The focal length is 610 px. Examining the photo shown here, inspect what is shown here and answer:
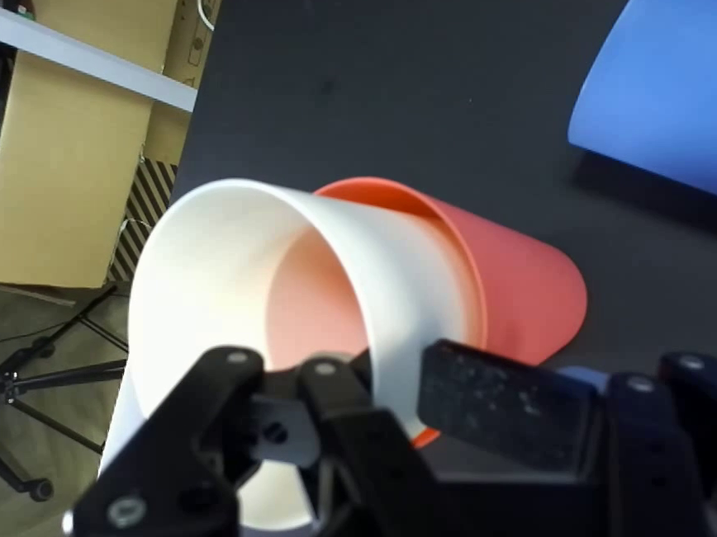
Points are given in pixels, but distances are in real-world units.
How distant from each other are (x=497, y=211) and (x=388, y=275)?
0.194 meters

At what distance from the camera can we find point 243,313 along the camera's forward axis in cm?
21.4

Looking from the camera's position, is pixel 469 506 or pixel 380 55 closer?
pixel 469 506

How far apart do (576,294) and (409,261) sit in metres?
0.157

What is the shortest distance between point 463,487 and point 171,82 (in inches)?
47.16

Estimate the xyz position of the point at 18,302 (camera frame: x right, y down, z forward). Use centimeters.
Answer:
(-105.9, 10.6, 180.4)

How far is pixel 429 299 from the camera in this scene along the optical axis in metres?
0.161

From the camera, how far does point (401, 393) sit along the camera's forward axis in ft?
0.393

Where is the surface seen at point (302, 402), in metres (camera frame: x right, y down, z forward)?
(-0.011, 0.026, 0.115)

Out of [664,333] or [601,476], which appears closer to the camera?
[601,476]

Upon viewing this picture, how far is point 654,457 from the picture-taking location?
93 millimetres

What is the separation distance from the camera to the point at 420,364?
13.2 cm

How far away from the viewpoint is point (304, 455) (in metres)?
0.120

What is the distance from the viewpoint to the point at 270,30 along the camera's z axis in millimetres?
413

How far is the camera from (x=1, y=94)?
1055 mm

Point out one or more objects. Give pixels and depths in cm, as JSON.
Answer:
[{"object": "matte black tabletop", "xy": [401, 83], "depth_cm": 36.1}, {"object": "orange-red tapered plastic cup", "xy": [529, 289], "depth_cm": 23.1}]

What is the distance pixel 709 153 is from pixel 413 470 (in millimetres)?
198

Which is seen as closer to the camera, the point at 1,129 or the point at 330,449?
the point at 330,449
